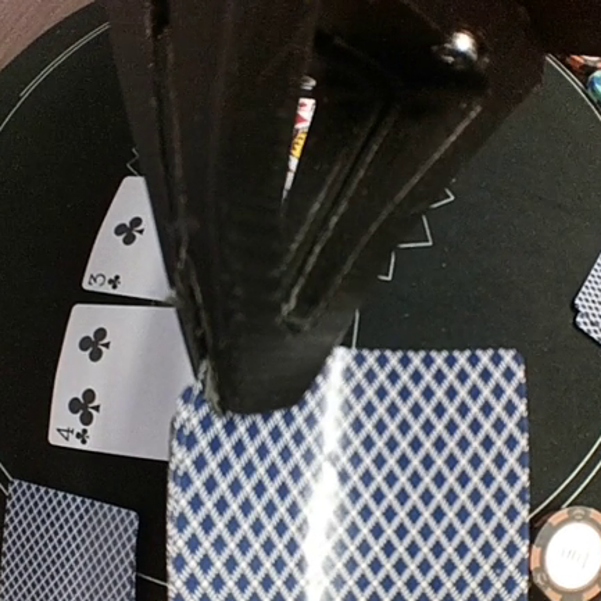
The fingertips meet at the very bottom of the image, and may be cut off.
### left/right distance from the fingertips to the face card seen at (124,367)
A. left 10 cm
B. right 10 cm
A

### Compute the distance along the gripper's forward axis from the finger tips to the face card seen at (124,367).
A. 6 cm
B. 9 cm
B

